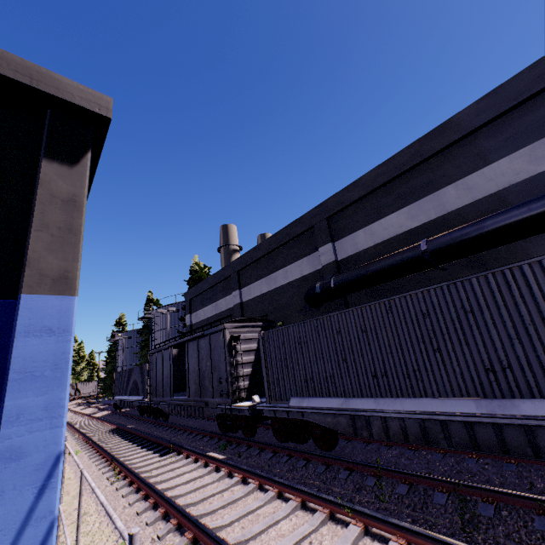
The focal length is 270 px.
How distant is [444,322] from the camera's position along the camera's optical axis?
6031 millimetres

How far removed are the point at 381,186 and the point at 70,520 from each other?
15.5m

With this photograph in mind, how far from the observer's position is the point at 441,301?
6.14 m

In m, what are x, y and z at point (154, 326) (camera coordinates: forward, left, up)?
(36.59, 15.84, -7.26)

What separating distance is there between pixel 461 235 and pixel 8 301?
12183 millimetres

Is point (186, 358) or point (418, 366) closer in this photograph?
point (418, 366)

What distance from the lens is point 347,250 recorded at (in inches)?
544

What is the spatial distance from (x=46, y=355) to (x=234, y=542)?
197 inches

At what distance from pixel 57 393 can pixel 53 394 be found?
7 cm

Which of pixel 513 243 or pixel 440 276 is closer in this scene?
pixel 513 243

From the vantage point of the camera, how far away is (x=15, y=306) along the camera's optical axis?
5824 mm

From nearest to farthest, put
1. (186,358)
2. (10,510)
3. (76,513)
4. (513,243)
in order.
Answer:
(10,510), (76,513), (513,243), (186,358)

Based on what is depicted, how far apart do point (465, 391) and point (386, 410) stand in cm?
181

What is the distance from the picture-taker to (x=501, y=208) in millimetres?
9258

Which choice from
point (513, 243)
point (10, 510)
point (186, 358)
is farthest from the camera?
point (186, 358)

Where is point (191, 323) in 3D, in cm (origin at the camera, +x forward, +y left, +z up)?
(2691, 803, -500)

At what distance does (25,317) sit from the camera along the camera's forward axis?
18.0 ft

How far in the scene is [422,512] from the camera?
5207 mm

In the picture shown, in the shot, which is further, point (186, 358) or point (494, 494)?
point (186, 358)

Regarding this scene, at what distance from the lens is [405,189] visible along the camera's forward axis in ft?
38.9

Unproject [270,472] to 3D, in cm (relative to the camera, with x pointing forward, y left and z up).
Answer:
(806, 6, -591)

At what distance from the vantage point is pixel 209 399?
12.7 m

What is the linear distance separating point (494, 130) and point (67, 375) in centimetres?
1457
